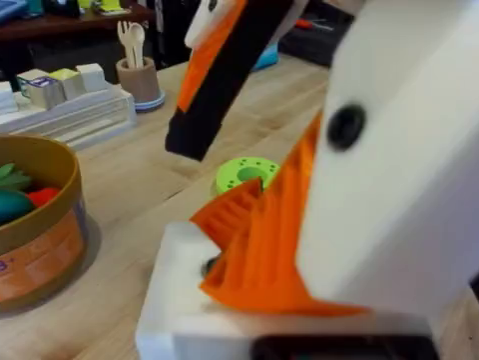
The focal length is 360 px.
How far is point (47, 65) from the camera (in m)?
2.77
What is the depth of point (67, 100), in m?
0.49
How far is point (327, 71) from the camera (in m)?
0.80
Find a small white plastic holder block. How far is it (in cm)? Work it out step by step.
Position in the image: (90, 70)
Opposite edges: (87, 64), (98, 90)
Apparent size = √((98 - 87)² + (90 - 64)²) = 28 px
True size ≈ 3.8 cm
Depth = focal length · true size / apparent size = 360 · 3.8 / 28 = 48.9 cm
